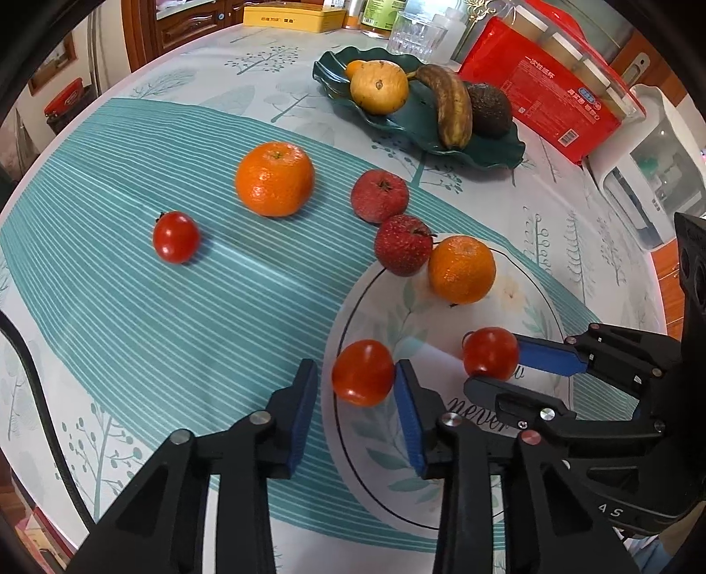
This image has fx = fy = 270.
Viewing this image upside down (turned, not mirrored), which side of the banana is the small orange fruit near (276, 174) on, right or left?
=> Right.
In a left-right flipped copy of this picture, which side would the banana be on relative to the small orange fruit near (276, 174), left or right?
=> Left.
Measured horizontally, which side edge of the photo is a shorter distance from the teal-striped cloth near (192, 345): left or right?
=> Left.
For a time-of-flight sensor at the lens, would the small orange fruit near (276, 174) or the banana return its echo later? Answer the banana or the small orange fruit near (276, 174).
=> The banana.
